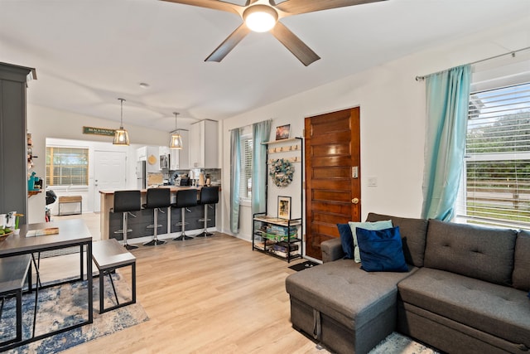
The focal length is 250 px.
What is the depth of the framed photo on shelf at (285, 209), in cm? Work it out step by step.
Edge pixels: (284, 196), (284, 219)
Actual size ~ 38.2 cm
Size in the image = 219 - 196 = 23 px
Depth = focal length * actual size / size in the image = 250 * 38.2 / 23 = 415.2 cm
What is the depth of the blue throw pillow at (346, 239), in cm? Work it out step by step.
Edge pixels: (343, 223), (350, 259)
Actual size ~ 37.4 cm
Size in the image = sqrt((350 - 343)**2 + (259 - 223)**2) = 37 px
Depth = focal length * actual size / size in the image = 250 * 37.4 / 37 = 252.7 cm
